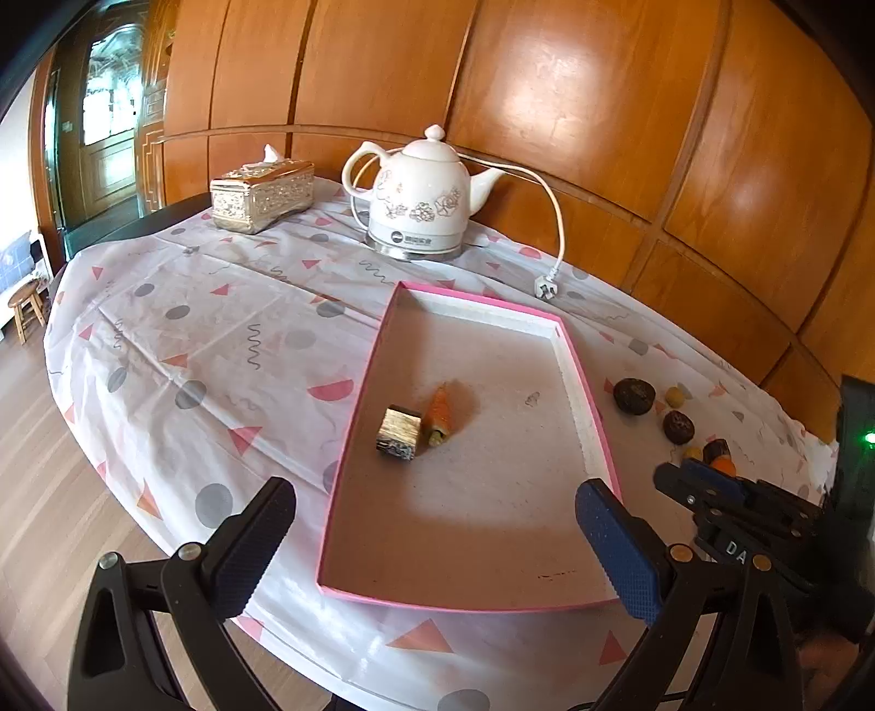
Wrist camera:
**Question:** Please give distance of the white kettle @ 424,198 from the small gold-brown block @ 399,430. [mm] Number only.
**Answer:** 330

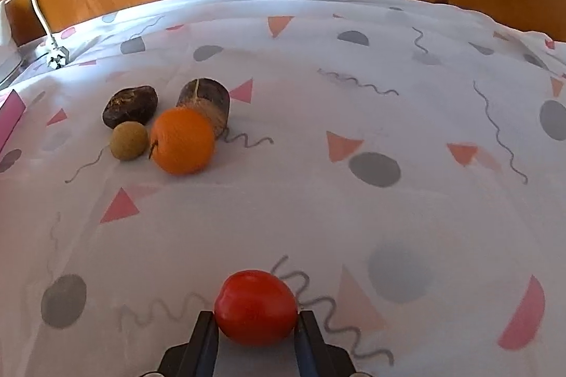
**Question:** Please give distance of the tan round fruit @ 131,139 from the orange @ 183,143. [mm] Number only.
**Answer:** 52

